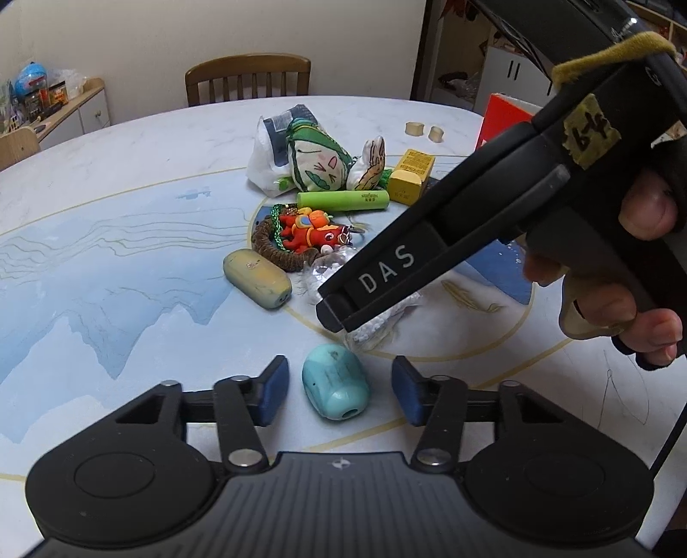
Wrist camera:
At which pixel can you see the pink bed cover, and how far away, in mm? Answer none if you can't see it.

none

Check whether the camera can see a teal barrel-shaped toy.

Yep

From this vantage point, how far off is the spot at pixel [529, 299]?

225 millimetres

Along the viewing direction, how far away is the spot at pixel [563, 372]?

180 millimetres

